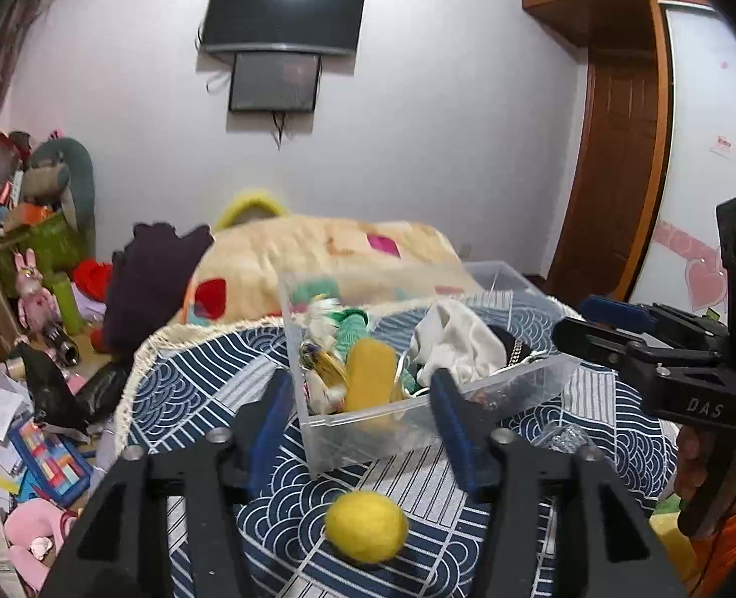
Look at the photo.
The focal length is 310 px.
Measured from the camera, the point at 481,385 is 18.3 centimeters away.
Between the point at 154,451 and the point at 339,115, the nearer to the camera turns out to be the point at 154,451.
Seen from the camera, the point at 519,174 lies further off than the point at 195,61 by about 84.5 centimeters.
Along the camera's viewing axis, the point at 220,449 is 6.7 centimeters out.
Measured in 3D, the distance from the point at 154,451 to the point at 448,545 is 22.8 centimeters.
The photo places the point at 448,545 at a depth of 15.0 centimeters.
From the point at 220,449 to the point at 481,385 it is 16.1 centimeters.
